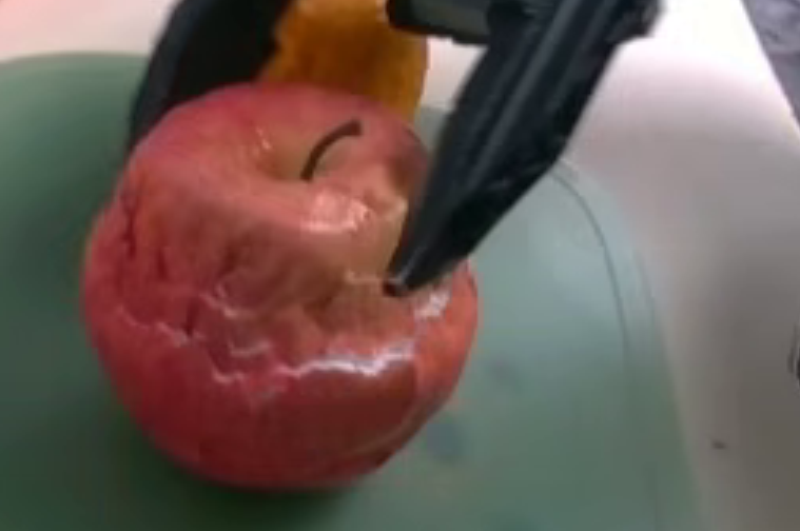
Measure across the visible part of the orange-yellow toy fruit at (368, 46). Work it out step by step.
Actual span ≈ 3.9 cm
Edge pixels: (287, 13), (424, 70)
Apparent span = √((424 − 287)² + (70 − 13)²) = 148 px
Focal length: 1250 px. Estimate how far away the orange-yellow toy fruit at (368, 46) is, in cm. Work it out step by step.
Depth = focal length × actual span / apparent span = 1250 × 3.9 / 148 = 32.9 cm
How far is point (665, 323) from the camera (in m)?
0.313
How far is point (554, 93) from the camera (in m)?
0.231
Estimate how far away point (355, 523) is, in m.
0.245
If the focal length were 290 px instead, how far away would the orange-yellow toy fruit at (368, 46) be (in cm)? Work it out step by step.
Depth = focal length × actual span / apparent span = 290 × 3.9 / 148 = 7.6 cm
